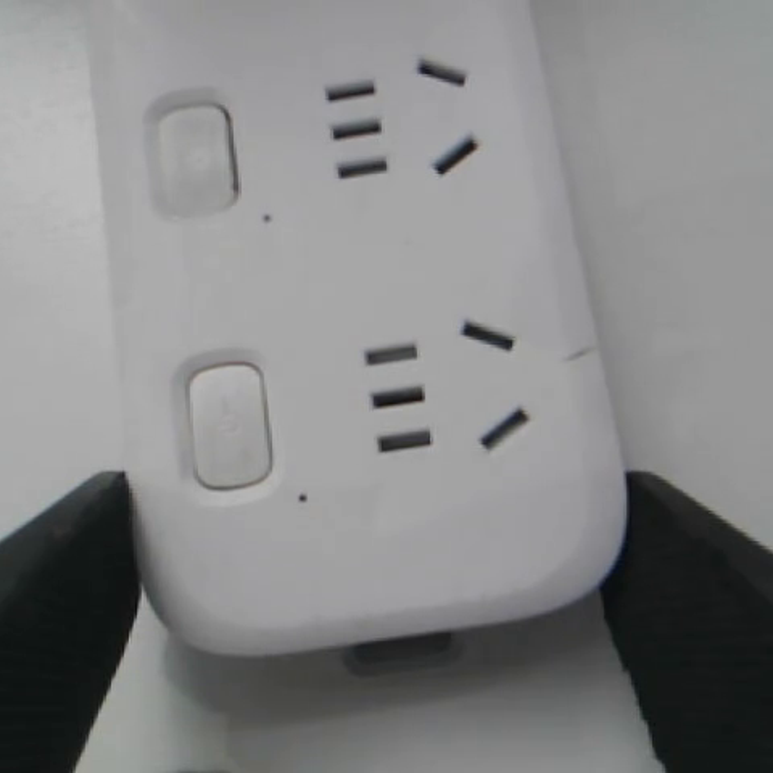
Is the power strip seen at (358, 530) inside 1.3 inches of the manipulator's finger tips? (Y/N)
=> Y
